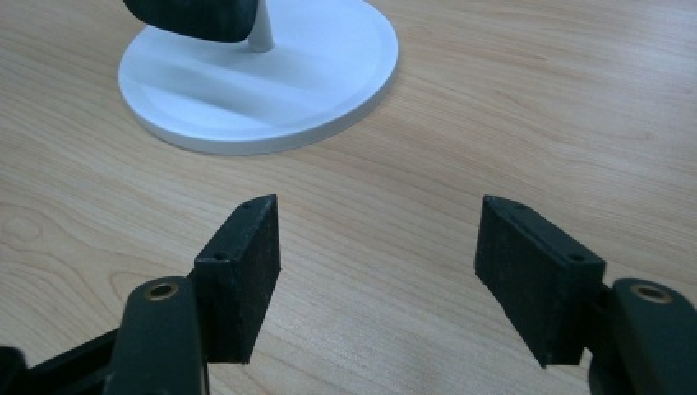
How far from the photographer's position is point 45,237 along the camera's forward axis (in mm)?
188

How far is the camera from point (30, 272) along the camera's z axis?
0.18 meters

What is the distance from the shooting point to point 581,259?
0.07m

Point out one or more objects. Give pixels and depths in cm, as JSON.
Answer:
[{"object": "bare table", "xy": [533, 99], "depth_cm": 24.6}, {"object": "stand", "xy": [272, 91], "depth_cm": 24.1}, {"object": "black turner", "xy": [193, 18], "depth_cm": 19.5}]

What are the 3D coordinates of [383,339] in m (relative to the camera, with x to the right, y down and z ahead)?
(0.016, 0.061, 0.153)

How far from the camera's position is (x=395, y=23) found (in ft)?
1.01

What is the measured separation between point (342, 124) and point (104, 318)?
162mm

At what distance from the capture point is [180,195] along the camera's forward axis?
0.20 metres

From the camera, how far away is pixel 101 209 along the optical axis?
198 millimetres

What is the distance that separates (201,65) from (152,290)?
0.778ft

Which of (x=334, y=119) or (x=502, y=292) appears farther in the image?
(x=334, y=119)

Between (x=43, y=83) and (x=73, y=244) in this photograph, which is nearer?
(x=73, y=244)

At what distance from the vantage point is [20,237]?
188 millimetres

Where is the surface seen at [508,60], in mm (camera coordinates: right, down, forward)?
(125, -106, 275)

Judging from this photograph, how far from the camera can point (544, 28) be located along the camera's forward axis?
30.1 centimetres

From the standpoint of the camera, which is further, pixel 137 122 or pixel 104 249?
pixel 137 122

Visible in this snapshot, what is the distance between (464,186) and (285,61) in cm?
15.7

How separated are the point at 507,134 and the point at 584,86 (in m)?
0.08
